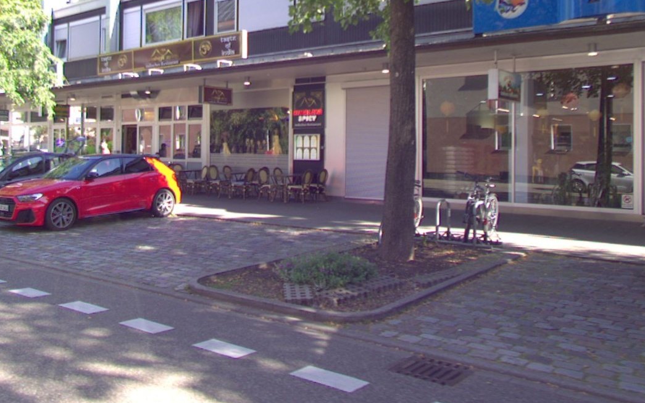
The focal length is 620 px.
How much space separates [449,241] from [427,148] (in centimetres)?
626

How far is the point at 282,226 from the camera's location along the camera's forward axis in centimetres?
1210

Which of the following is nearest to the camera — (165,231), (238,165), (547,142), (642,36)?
(165,231)

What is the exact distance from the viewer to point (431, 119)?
15.9m

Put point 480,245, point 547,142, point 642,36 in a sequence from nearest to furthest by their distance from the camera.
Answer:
point 480,245 < point 642,36 < point 547,142

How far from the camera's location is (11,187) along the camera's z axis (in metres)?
11.7

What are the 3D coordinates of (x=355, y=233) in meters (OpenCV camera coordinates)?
(0.57, 0.54, 11.21)

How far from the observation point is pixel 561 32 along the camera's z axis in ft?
37.3

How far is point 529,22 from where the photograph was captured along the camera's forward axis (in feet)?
38.1

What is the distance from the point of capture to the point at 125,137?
22.2m

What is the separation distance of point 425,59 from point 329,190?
455 centimetres

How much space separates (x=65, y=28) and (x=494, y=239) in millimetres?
20699

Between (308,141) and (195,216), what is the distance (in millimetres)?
4772

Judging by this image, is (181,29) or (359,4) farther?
(181,29)

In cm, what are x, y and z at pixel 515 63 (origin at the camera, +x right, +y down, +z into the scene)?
(423, -300, 1395)

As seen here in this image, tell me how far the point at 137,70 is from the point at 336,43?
20.9 ft

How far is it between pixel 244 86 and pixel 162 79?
2506 mm

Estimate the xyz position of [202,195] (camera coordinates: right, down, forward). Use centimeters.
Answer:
(-375, -18, 1890)

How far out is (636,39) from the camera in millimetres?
12324

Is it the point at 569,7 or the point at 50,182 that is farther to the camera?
the point at 50,182

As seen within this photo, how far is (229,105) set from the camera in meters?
18.3

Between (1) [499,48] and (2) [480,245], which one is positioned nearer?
(2) [480,245]

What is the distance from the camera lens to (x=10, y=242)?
405 inches
